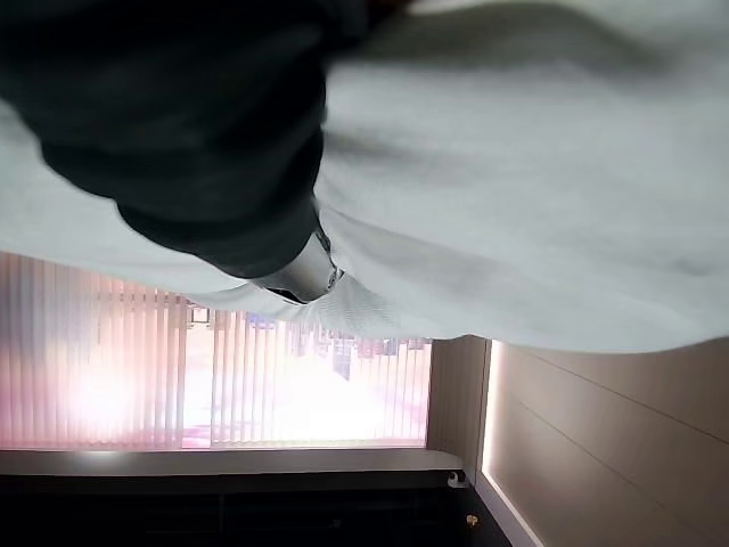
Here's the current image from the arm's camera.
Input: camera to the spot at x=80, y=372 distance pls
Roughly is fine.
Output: It's about 1.6 m away.
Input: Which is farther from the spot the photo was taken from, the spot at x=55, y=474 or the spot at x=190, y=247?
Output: The spot at x=55, y=474 sits farther back.
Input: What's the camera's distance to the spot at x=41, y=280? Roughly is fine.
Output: About 1.5 m from the camera.
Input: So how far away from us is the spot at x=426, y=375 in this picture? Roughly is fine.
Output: Close to 1.8 m.
